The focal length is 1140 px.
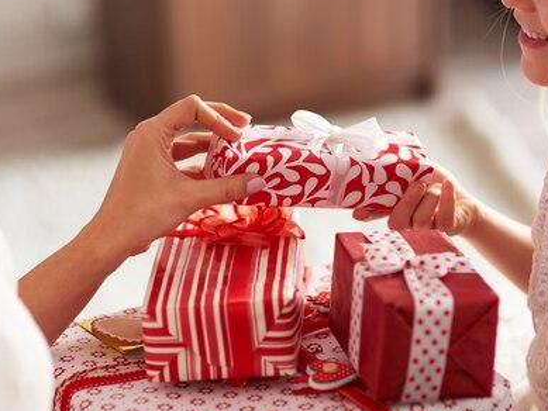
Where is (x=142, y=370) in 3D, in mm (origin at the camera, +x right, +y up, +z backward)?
(-137, -173, -1184)

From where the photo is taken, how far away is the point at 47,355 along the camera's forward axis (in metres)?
0.92

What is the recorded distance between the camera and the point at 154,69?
2990 millimetres

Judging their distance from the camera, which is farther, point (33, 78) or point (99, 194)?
point (33, 78)

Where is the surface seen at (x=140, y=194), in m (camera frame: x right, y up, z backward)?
(-0.15, 0.01, -1.24)

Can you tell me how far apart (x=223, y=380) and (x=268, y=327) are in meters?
0.08

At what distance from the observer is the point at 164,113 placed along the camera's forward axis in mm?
1275

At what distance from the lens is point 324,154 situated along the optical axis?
4.15 ft

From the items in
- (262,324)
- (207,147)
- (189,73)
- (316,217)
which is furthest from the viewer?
(189,73)

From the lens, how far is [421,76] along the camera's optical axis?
3.15 metres

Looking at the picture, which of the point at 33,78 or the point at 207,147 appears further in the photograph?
the point at 33,78

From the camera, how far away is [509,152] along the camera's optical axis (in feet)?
8.91

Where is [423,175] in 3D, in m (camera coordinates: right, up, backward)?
(0.17, 0.03, -1.27)

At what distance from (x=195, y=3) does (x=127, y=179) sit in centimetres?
168

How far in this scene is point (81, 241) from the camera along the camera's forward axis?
1.24 meters

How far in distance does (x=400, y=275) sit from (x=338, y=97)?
2061mm

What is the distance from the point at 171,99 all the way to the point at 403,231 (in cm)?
180

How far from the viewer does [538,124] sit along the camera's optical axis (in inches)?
115

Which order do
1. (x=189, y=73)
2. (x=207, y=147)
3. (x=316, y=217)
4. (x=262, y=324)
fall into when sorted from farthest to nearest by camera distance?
(x=189, y=73), (x=316, y=217), (x=207, y=147), (x=262, y=324)

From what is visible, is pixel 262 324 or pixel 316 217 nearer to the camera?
pixel 262 324

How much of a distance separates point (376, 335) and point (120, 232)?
12.9 inches

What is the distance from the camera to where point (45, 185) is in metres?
2.76

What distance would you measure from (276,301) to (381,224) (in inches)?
53.6
